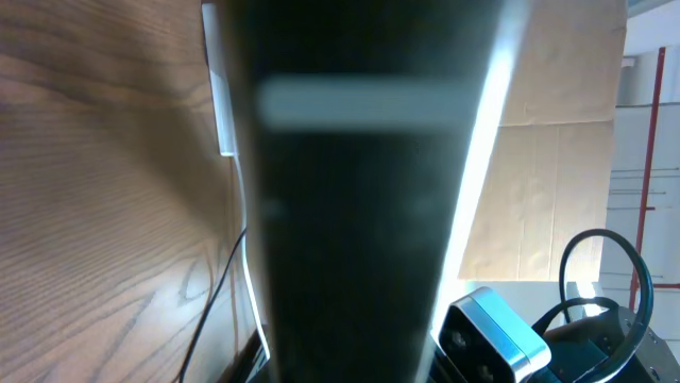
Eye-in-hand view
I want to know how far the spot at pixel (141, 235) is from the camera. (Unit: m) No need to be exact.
around 0.34 m

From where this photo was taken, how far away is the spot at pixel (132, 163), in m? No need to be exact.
around 0.33 m

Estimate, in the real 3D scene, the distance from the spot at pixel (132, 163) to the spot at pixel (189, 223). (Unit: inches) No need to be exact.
around 5 in

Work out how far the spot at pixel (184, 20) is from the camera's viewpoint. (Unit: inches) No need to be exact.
around 17 in

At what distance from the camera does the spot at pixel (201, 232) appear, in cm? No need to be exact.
around 45 cm

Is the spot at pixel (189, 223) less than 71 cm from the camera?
yes

